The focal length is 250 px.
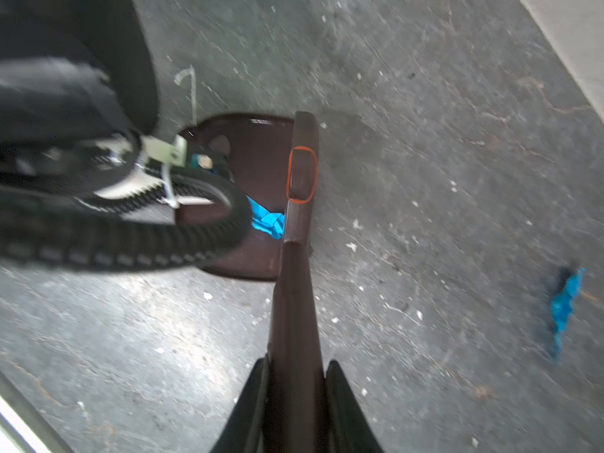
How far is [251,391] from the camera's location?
7.5cm

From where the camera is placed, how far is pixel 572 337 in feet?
1.074

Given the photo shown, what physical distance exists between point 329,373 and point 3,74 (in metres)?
0.125

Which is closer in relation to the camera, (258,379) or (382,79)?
(258,379)

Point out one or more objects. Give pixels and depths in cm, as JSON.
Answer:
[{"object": "brown brush", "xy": [300, 176], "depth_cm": 15.5}]

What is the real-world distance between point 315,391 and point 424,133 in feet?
1.013

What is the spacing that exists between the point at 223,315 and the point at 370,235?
0.605ft

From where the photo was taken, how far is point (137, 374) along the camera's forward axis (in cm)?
26.2

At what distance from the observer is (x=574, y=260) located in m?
0.329

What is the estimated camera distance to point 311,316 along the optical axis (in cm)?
10.5

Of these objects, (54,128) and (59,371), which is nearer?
(54,128)

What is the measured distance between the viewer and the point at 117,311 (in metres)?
0.261

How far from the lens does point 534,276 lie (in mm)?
322

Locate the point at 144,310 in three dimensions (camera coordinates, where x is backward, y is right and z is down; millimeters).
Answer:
(-264, -167, 83)

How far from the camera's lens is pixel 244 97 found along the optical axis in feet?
0.919

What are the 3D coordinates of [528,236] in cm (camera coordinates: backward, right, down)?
(-32.2, 28.2, 1.2)

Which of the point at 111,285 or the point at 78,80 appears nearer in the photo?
the point at 78,80

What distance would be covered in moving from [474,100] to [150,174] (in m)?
0.363
